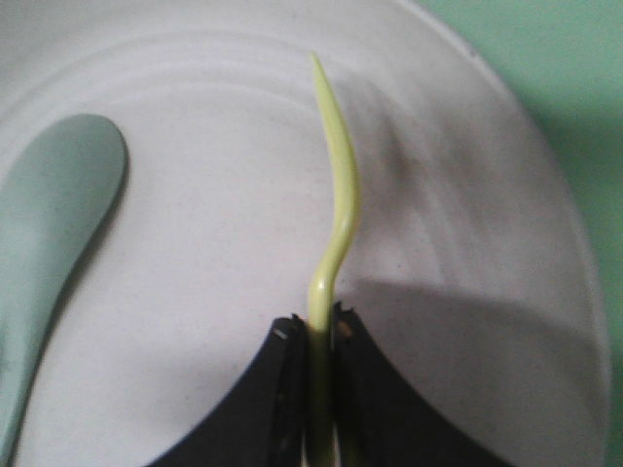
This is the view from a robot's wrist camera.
the point at x=428, y=208 camera distance = 13.6 centimeters
camera depth of the point at x=28, y=143 = 15.3 centimeters
which farther the point at x=299, y=19 vs the point at x=315, y=340 = The point at x=299, y=19
measured distance the point at x=575, y=114 to the point at x=28, y=143 = 16.7 centimeters
the point at x=194, y=121 observed depth = 15.8 centimeters
